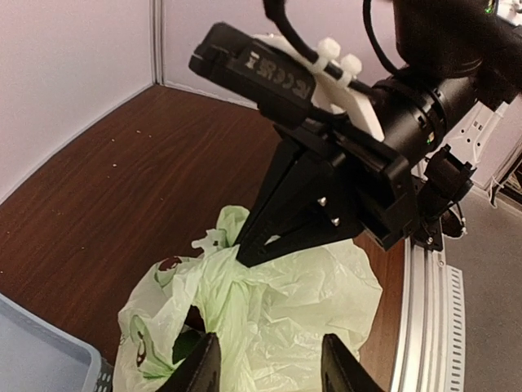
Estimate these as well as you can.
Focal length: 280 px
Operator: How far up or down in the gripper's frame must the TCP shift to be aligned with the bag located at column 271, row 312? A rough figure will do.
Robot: 67 millimeters down
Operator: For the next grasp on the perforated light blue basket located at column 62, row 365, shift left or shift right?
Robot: left
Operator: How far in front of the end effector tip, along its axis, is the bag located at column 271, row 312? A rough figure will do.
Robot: 81 millimeters
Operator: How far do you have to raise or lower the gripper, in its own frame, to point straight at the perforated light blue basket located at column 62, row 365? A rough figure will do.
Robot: 181 millimeters down
